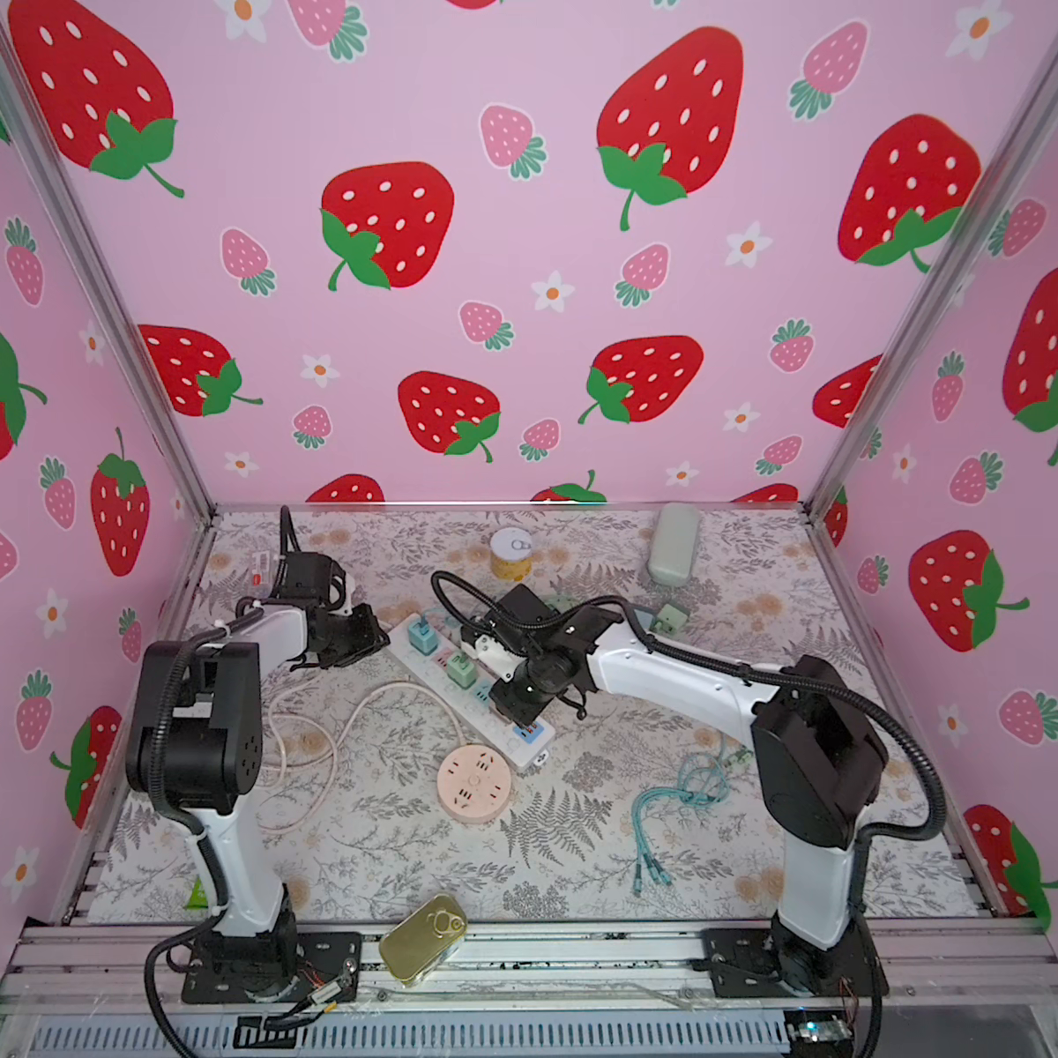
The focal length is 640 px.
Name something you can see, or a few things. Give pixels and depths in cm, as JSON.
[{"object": "round pink power socket", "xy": [474, 782], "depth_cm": 87.3}, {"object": "pale green glasses case", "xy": [674, 536], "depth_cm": 116.2}]
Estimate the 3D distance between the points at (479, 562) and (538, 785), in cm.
41.4
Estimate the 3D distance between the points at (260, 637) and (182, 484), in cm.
69.6
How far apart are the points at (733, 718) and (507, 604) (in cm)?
27.7
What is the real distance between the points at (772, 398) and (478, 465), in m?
0.523
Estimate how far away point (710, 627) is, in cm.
107.0
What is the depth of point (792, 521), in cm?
122.9
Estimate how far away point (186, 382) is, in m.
1.064
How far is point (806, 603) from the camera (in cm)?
110.3
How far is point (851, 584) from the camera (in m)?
1.183
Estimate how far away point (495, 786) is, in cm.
87.0
